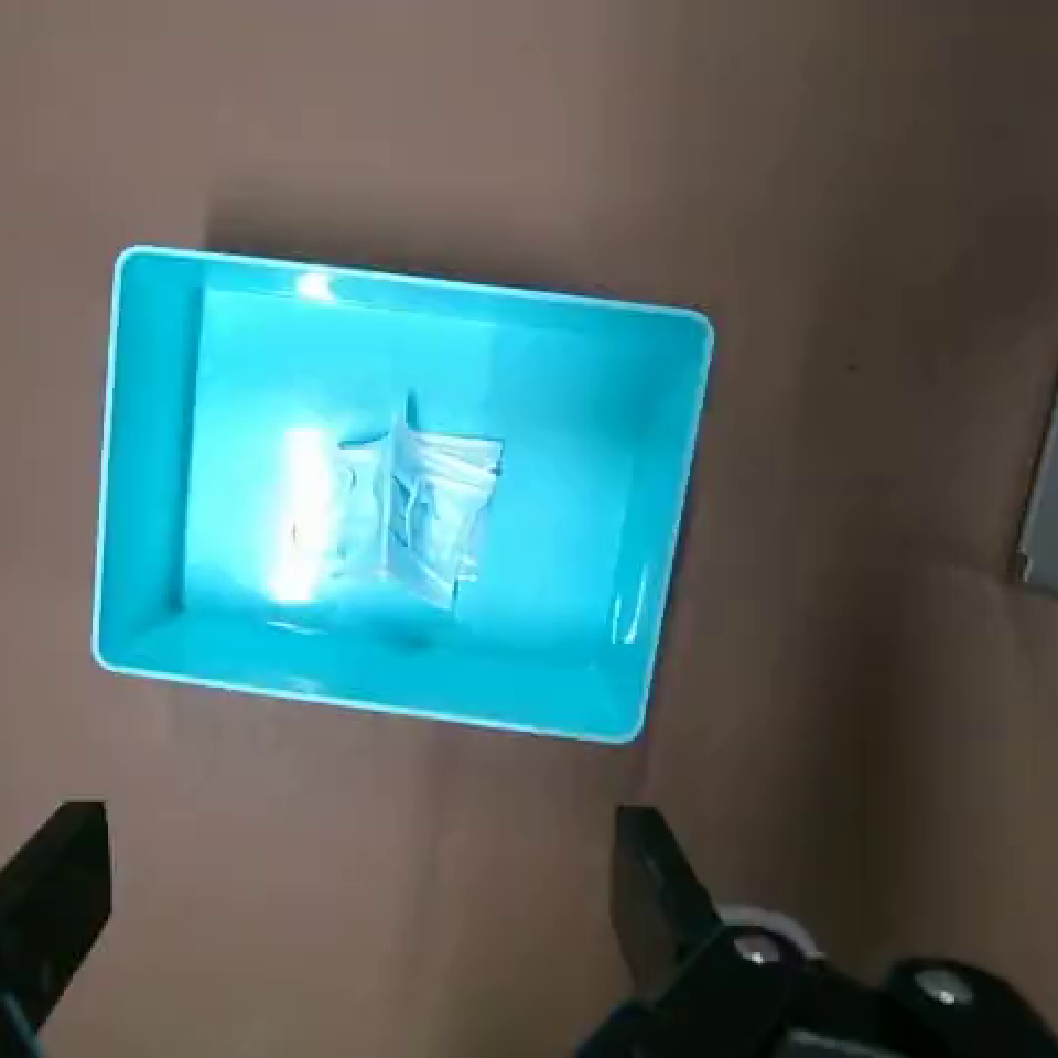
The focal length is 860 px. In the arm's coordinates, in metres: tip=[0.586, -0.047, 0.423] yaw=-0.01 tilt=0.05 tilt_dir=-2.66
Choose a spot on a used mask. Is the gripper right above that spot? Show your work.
Used mask: at (417, 510)
Going straight down, the gripper lands at: (439, 522)
Offset right in the image: about -0.014 m
Offset up in the image: about 0.008 m
Image right, in the arm's axes = (cos(yaw), sin(yaw)) = (cos(-0.01), sin(-0.01)) = (1.000, -0.010)
Image up, in the arm's axes = (-sin(yaw), cos(yaw)) = (0.010, 1.000)
Move = offset right * image right + offset up * image up = -0.014 * (1.000, -0.010) + 0.008 * (0.010, 1.000) = (-0.014, 0.008) m
Goal = tip + move = (0.586, -0.047) + (-0.014, 0.008) = (0.572, -0.039) m
Distance to move = sqrt((-0.014)^2 + 0.008^2) = 0.016 m
Lined up (within 0.02 m)? 0.016 < 0.02, so yes
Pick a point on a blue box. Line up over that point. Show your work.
Blue box: at (653, 530)
Going straight down, the gripper lands at: (439, 522)
Offset right in the image: about 0.127 m
Offset up in the image: about 0.004 m
Image right, in the arm's axes = (cos(yaw), sin(yaw)) = (cos(-0.01), sin(-0.01)) = (1.000, -0.010)
Image up, in the arm's axes = (-sin(yaw), cos(yaw)) = (0.010, 1.000)
Move = offset right * image right + offset up * image up = 0.127 * (1.000, -0.010) + 0.004 * (0.010, 1.000) = (0.127, 0.003) m
Goal = tip + move = (0.586, -0.047) + (0.127, 0.003) = (0.713, -0.044) m
Distance to move = sqrt(0.127^2 + 0.003^2) = 0.127 m
Lined up before moving (within 0.02 m)? 0.127 >= 0.02, so no
